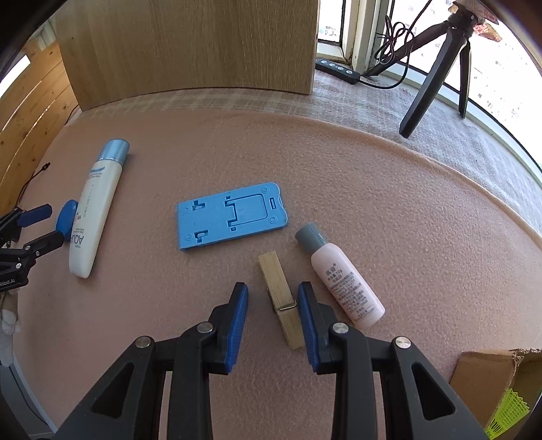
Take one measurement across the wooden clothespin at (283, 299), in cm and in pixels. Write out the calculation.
Real size ≈ 1.3 cm
Opposite edges: (272, 304), (293, 296)
Apparent size = √((293 − 272)² + (304 − 296)²) = 22 px
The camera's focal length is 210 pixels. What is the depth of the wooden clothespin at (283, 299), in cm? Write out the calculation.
Distance from the camera = focal length × real size ÷ apparent size = 210 × 1.3 ÷ 22 = 12.4 cm
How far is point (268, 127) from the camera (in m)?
0.179
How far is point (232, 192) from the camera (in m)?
0.149
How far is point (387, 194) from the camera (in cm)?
14.7
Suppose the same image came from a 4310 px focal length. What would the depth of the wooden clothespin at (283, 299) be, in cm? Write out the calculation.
Distance from the camera = focal length × real size ÷ apparent size = 4310 × 1.3 ÷ 22 = 254.7 cm
